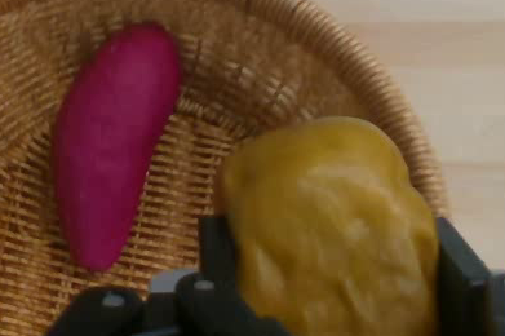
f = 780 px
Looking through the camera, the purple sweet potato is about 0.33 meters away.
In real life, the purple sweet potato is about 0.10 meters long.
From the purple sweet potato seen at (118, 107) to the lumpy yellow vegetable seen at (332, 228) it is 0.19 meters.
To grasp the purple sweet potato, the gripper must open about 0.04 meters.
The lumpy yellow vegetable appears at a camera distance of 0.16 meters.
